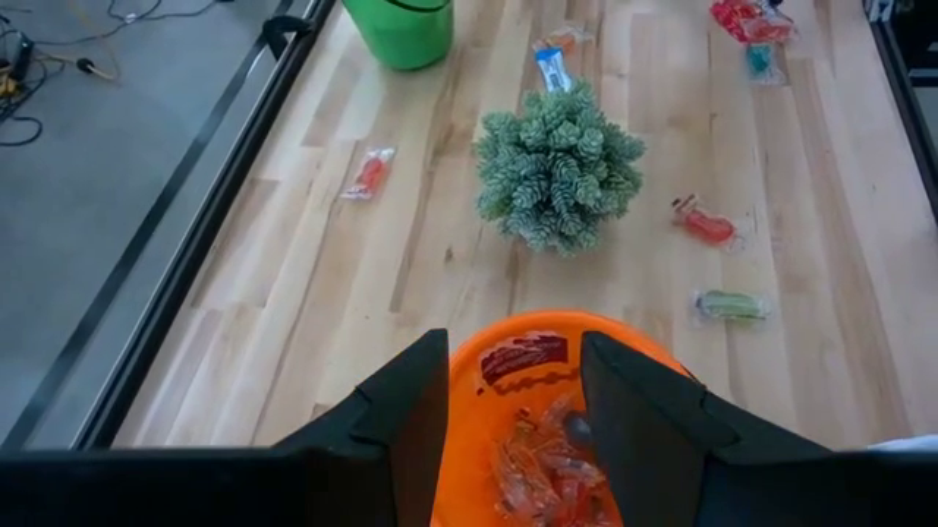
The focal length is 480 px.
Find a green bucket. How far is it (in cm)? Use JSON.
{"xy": [405, 27], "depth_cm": 55.5}
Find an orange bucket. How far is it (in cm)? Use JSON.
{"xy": [516, 363], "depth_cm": 32.8}
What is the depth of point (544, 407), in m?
0.372
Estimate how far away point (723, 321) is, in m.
0.413
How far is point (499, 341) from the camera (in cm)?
30.0
